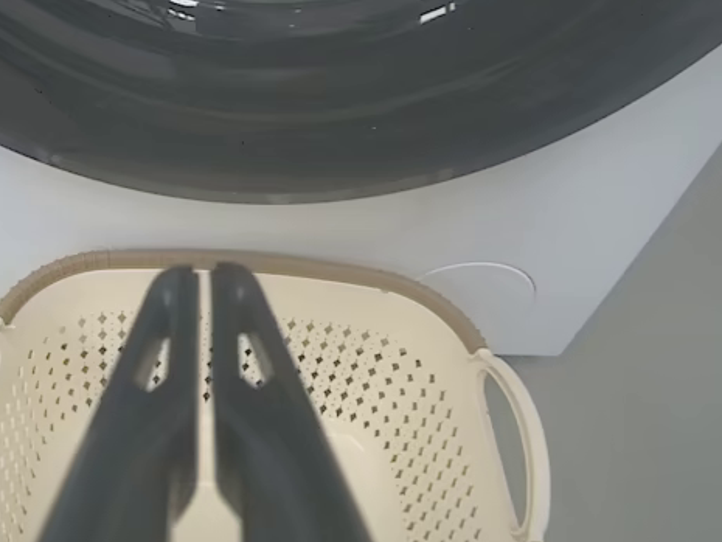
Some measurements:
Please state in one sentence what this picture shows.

The picture shows a robotic gripper positioned over a cream perforated basket, which sits in front of a white appliance with a large, dark, rounded part that resembles the door of a washing machine.

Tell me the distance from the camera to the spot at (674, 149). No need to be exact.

0.46 m from the camera.

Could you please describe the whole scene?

A cream plastic basket with a pattern of small holes, a tan rim and a looped handle rests below a white appliance that has a large, glossy, dark grey rounded section. The two dark fingers of a gripper extend over the basket from the bottom of the view. A plain grey surface is visible on the right.

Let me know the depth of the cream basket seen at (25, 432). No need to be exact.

Estimated at 0.45 m.

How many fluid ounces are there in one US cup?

Eight fluid ounces.

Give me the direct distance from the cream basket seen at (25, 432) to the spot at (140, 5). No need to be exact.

Straight line: 0.28 m.

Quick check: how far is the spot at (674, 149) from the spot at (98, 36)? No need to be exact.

Estimated: 0.33 m.

